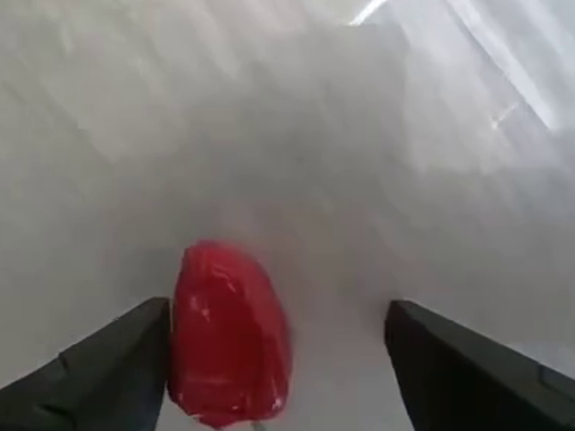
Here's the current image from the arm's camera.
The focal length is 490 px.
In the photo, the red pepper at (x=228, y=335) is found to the left of the gripper.
